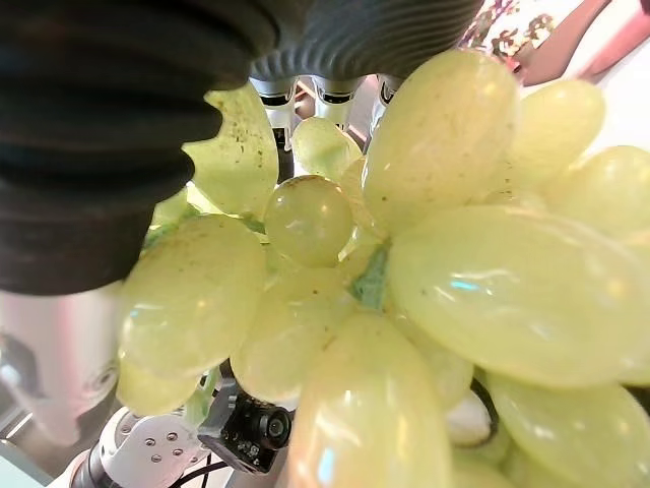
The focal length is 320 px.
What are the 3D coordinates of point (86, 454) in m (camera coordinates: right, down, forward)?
(-0.181, 0.159, 0.260)

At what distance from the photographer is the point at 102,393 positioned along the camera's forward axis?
66mm

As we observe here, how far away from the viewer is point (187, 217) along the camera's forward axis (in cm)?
7.2

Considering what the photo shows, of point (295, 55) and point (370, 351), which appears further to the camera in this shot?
point (295, 55)

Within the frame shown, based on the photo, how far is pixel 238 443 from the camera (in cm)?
19.0

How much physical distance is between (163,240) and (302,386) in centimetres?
4.3

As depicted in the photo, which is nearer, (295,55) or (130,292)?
(130,292)

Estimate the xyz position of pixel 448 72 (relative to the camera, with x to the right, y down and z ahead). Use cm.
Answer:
(2.6, -3.5, 6.0)

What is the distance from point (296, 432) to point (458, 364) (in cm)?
3.6

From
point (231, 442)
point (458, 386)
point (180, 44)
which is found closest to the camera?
point (180, 44)

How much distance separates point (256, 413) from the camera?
19.8cm

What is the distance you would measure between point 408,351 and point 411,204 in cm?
2.9

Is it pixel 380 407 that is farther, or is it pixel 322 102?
pixel 322 102

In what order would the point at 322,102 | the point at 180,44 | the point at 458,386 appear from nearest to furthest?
the point at 180,44
the point at 458,386
the point at 322,102

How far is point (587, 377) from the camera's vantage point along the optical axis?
0.052m

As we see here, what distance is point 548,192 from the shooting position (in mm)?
66

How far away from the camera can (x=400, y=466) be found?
0.172 feet

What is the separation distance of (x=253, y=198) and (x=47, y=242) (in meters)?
0.043

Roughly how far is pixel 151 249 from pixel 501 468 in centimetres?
8.1

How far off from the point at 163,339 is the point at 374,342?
0.041 metres

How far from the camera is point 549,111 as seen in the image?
0.065 meters

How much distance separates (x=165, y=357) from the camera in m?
0.062

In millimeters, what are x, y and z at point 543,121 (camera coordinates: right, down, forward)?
(47, -28, 65)
